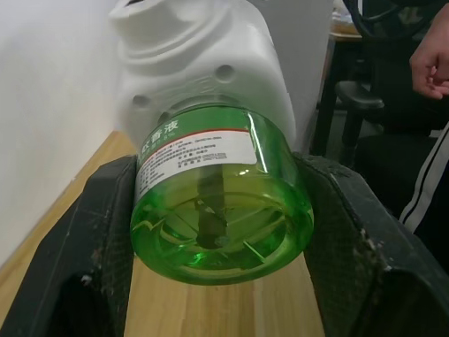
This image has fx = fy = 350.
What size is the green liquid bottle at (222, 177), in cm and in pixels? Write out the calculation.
Real span ≈ 4.4 cm
Edge pixels: (222, 105), (222, 284)
Apparent span = 284 - 105 = 179 px
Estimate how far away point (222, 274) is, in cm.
8.5
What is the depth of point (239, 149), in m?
0.073
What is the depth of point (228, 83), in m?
0.093
